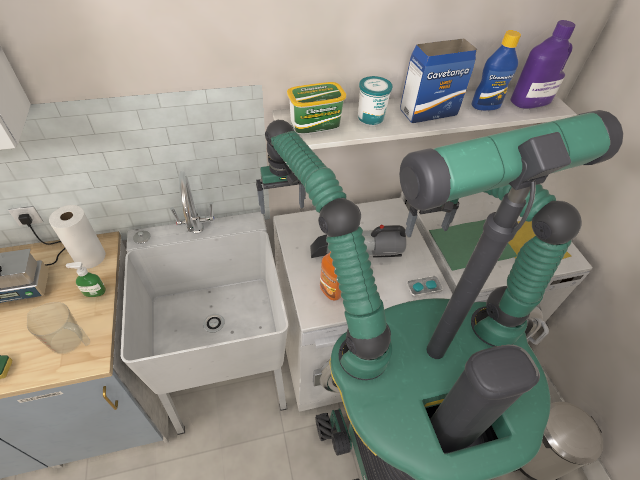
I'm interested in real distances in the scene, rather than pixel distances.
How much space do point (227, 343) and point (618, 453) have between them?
5.667 ft

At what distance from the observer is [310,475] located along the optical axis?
6.497ft

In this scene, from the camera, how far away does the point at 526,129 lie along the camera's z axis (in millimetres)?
690

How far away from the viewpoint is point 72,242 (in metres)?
1.51

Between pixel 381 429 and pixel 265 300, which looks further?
pixel 265 300

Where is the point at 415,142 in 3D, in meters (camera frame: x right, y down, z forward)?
(0.398, -0.407, 1.795)

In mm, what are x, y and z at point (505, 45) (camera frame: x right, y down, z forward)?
(607, -636, 1408)

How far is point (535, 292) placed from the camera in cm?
101.5

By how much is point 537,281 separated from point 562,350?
134.7 centimetres

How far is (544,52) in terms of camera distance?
1.45m

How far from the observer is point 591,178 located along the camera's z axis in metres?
1.75

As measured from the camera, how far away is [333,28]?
4.430 feet

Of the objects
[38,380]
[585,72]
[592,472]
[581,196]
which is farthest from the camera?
[592,472]

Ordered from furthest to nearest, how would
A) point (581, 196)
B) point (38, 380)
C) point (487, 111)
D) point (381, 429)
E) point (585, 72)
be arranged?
point (581, 196)
point (585, 72)
point (487, 111)
point (38, 380)
point (381, 429)

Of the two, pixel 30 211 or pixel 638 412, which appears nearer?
pixel 30 211

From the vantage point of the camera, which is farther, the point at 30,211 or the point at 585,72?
the point at 585,72

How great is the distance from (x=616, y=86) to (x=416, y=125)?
30.67 inches

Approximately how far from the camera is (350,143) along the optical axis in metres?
1.43

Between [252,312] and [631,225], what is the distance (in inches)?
60.50

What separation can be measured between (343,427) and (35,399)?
46.23 inches

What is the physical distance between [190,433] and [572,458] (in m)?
1.68

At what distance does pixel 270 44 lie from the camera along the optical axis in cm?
134.0

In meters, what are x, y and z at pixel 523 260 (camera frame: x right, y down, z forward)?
(0.466, 0.047, 0.986)
